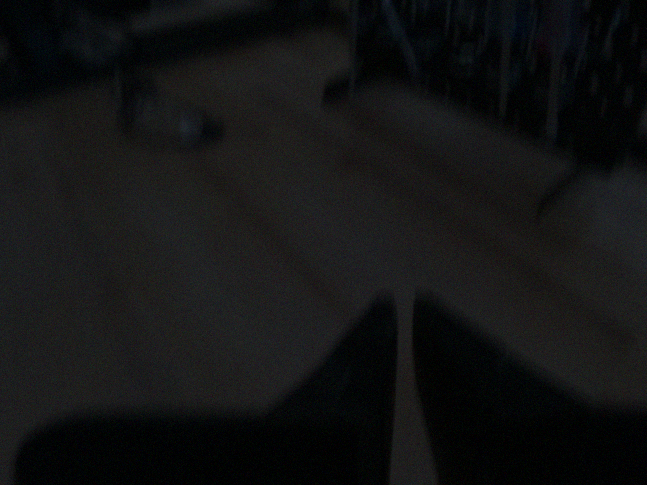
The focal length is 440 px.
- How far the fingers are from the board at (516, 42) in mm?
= 287
